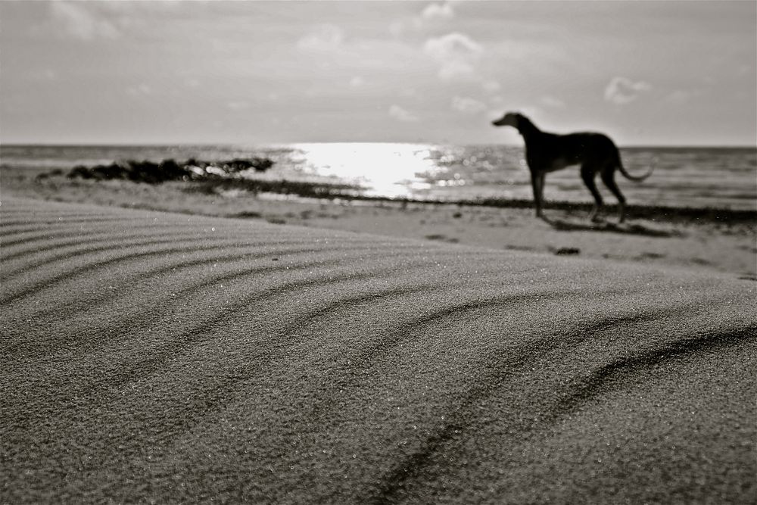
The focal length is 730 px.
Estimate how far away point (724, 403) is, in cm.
179.7
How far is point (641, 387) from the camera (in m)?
1.832
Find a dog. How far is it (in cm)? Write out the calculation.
Location: (568, 156)
Opposite edges: (492, 123), (642, 180)
Apparent span = sqrt((642 - 492)**2 + (180 - 123)**2) = 160 px
Real span ~ 108.0 cm
Depth = focal length * real span / apparent span = 730 * 108.0 / 160 = 492.8 cm
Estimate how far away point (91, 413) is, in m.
1.817
